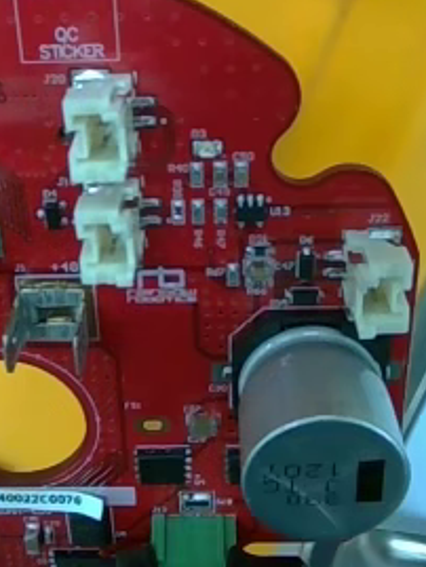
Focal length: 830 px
### Not the pixel distance, the real one: how far is the spot at pixel (344, 95) from the spot at pixel (393, 523)?
0.152 metres

### Please tell me the depth of the spot at pixel (410, 79) as seen from the camera.
0.152 metres

### What distance is the spot at pixel (287, 30) from the camera at?
0.200 metres

### what is distance of the spot at pixel (393, 523) to the camera
0.278 metres

### When you look at this photo, can you tell me which of the two, the spot at pixel (344, 95) or the spot at pixel (389, 553), is positioned farther away from the camera that took it?
the spot at pixel (389, 553)

